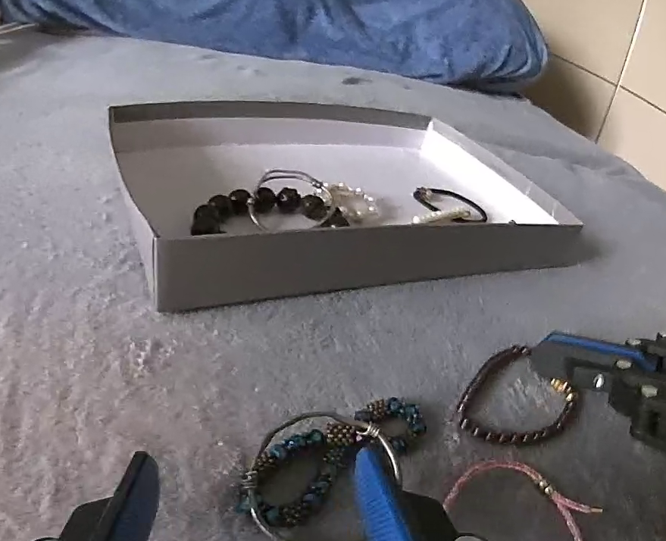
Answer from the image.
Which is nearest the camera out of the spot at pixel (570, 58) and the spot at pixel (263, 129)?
spot at pixel (263, 129)

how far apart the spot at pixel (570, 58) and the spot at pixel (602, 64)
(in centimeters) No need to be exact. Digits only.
17

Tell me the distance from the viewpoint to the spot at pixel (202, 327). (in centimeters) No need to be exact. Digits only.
18

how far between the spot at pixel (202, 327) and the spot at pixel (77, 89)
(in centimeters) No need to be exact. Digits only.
41

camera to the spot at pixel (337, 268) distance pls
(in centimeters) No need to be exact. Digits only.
21

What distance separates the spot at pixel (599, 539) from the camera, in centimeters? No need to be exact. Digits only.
14

